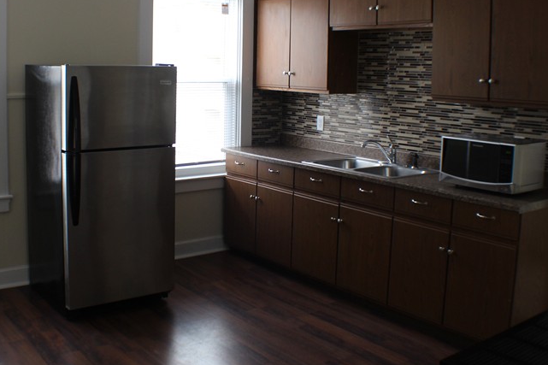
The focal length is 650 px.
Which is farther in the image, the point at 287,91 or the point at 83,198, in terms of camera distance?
the point at 287,91

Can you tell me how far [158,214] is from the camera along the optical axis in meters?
4.07

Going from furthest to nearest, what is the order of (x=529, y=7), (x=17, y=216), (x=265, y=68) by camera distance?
(x=265, y=68)
(x=17, y=216)
(x=529, y=7)

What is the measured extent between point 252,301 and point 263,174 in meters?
0.97

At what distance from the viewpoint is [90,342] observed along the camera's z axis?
11.7 ft

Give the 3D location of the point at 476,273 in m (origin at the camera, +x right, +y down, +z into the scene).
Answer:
(1.06, 0.47, 3.53)

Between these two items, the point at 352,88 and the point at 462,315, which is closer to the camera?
the point at 462,315

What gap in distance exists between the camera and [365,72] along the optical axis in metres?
4.74

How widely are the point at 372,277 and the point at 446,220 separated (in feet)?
2.15

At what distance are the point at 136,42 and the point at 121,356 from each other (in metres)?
2.25

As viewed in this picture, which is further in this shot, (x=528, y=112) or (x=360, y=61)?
(x=360, y=61)

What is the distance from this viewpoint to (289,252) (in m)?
4.60

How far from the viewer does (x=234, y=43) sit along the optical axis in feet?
16.9

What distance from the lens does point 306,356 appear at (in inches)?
137

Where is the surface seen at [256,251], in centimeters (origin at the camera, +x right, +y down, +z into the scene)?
(-14, 51, 491)

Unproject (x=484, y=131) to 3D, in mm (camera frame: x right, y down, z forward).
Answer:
(1295, -319, 4091)

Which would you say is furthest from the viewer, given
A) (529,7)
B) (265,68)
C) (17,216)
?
(265,68)

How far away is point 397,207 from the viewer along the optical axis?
12.6ft

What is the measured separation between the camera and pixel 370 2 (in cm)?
421

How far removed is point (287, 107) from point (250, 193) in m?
0.98

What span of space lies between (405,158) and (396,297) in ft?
3.44

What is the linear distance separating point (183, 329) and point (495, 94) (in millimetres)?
2192

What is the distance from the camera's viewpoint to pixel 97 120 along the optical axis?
146 inches
